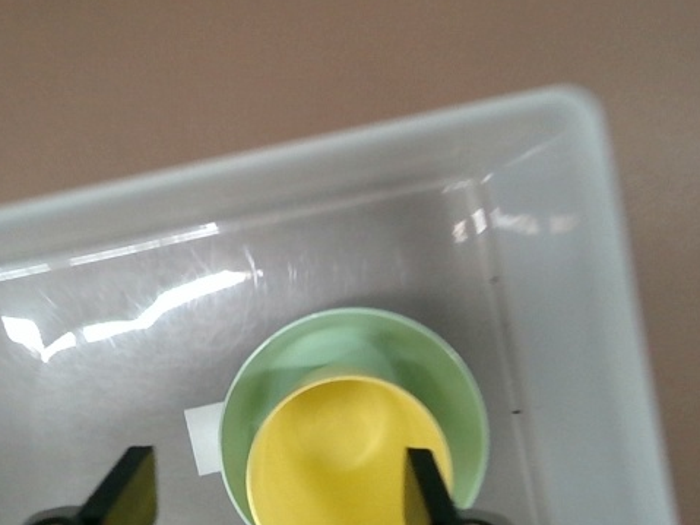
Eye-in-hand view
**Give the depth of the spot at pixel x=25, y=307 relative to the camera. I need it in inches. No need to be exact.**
11 in.

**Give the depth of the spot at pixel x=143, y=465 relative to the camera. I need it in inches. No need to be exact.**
6 in.

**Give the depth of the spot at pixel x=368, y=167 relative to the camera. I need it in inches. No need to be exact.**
10 in.

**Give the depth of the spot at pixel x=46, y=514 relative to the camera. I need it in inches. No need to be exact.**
10 in.

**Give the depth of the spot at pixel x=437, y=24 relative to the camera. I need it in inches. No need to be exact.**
12 in.

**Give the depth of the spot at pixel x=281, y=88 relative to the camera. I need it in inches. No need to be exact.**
12 in.

